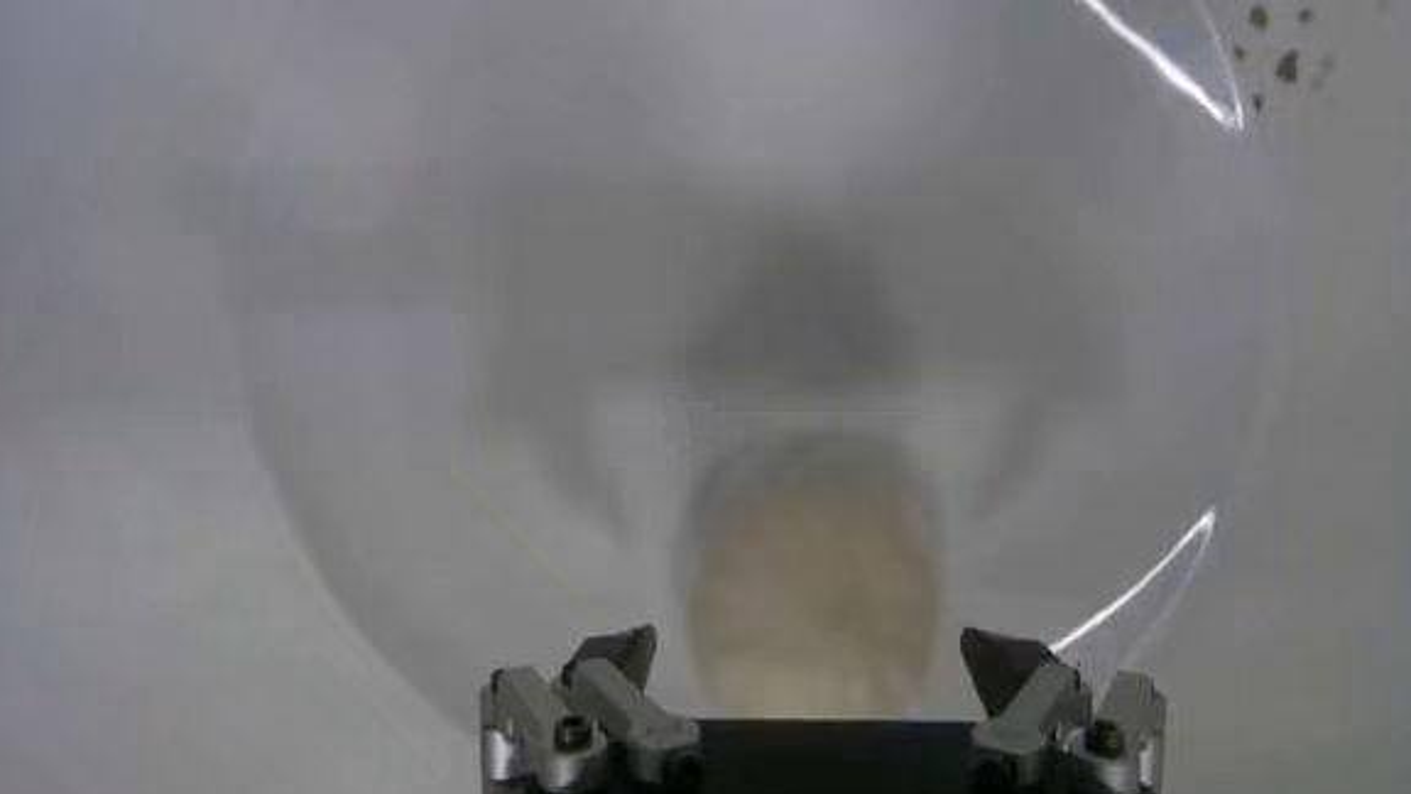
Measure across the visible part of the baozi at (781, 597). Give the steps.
Physical size ≈ 8.5 cm
Endpoints: (687, 597), (936, 597)
Size in pixels = 936 − 687 = 249 px
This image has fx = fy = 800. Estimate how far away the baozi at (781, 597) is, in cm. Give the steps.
Depth = focal length × physical size / size in pixels = 800 × 8.5 / 249 = 27.3 cm
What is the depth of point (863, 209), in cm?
26.0
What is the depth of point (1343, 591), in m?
0.293
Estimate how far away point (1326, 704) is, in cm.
29.7
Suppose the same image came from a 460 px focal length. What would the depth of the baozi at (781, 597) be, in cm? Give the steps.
Depth = focal length × physical size / size in pixels = 460 × 8.5 / 249 = 15.7 cm
